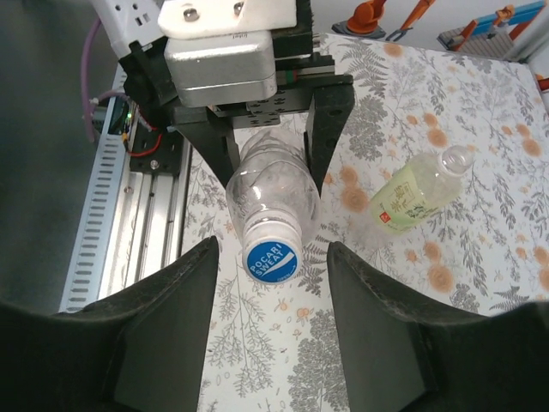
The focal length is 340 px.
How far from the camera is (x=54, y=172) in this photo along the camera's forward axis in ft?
1.522

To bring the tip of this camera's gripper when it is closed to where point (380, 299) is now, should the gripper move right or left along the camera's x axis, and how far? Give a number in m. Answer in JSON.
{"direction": "right", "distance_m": 0.027}

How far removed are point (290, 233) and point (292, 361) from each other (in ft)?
1.026

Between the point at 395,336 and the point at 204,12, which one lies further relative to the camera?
the point at 204,12

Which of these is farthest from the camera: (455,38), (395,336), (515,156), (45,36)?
(455,38)

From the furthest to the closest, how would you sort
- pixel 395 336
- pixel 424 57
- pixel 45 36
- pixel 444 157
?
pixel 424 57 > pixel 45 36 > pixel 444 157 > pixel 395 336

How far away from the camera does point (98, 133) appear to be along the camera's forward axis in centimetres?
50.0

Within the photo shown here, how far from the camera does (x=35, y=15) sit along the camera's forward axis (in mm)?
565

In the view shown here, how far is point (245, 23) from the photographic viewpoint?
0.409 ft

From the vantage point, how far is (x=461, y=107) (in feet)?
2.160

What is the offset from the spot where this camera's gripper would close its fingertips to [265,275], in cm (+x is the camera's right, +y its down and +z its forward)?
(-0.4, 1.6, 1.7)

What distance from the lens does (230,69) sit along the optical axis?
0.131 metres

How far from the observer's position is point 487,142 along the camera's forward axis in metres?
0.633

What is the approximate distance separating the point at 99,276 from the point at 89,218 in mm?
82

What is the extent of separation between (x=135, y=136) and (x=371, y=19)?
0.558 m

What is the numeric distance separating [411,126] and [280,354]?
0.452 meters

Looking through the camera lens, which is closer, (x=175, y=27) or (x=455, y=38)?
(x=175, y=27)

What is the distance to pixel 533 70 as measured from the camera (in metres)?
0.771

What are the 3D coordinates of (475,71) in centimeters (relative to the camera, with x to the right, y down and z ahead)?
(42.4, -28.3, 71.0)

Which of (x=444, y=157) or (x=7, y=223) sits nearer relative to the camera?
(x=444, y=157)

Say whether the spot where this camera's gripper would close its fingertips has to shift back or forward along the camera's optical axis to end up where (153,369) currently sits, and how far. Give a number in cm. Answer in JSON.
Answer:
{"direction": "back", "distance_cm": 7.7}

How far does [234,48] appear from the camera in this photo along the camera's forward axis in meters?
0.125

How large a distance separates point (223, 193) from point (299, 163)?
28.7cm

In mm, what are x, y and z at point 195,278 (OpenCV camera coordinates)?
(-26, 23, 106)

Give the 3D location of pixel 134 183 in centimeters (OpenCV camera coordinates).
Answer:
(-20.2, -3.0, 47.8)

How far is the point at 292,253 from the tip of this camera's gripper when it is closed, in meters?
0.017

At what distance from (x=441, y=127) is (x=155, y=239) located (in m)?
0.537
